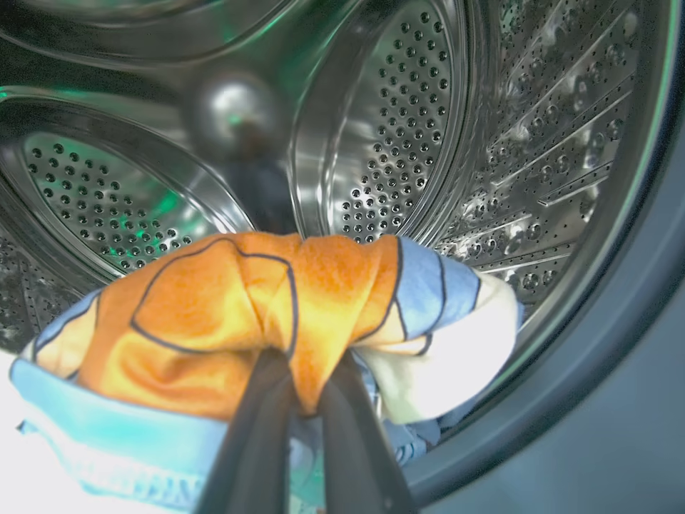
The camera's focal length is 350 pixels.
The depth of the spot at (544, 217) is 12.0 inches.
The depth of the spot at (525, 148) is 12.8 inches.
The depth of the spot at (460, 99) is 14.9 inches.
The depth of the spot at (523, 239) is 12.8 inches.
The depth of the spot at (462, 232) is 15.5 inches.
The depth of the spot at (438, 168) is 16.1 inches.
